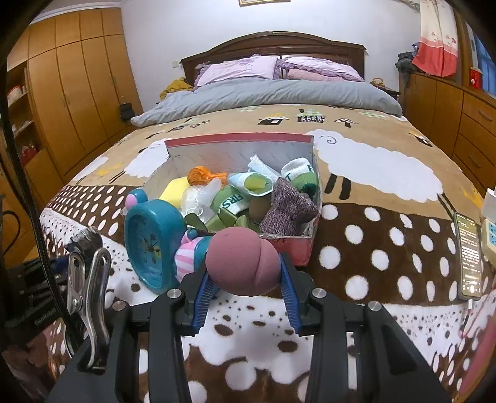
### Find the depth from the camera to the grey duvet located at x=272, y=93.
84.1 centimeters

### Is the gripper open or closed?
Closed on an object

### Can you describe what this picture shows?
A black gripper with blue pads holds a small pink object above a bed, in front of an open box filled with assorted small items.

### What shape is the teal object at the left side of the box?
It is round, like a thick disc.

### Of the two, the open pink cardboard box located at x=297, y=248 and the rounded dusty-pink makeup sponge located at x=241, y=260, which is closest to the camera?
The rounded dusty-pink makeup sponge

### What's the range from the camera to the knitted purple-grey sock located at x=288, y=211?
18.7 centimeters

